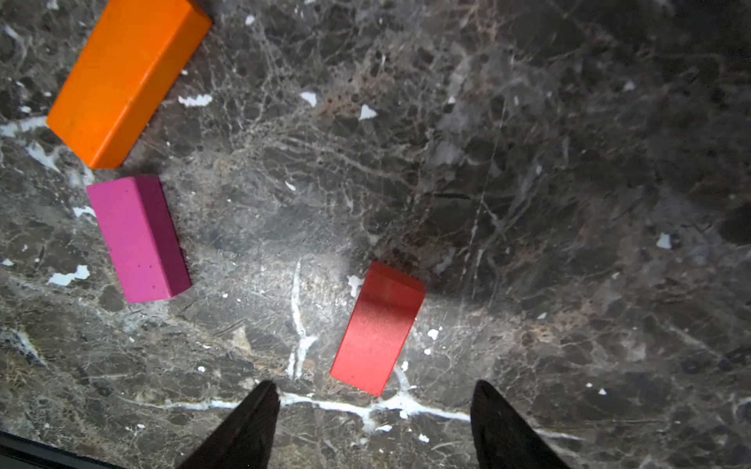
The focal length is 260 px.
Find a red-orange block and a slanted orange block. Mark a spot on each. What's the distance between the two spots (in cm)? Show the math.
Red-orange block: pixel (392, 295), depth ≈ 12.6 cm
Slanted orange block: pixel (147, 34), depth ≈ 11.4 cm
Gap across the image ≈ 15.2 cm
Depth gap = 12.6 − 11.4 = 1.2 cm
Total distance = √(gap across the image² + depth gap²) = √(15.2² + 1.2²) = 15.2 cm
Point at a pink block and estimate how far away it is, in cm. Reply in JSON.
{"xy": [129, 204], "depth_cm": 13.1}
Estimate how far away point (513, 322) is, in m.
0.14
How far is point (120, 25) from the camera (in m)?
0.11
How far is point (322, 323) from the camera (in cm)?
15.1
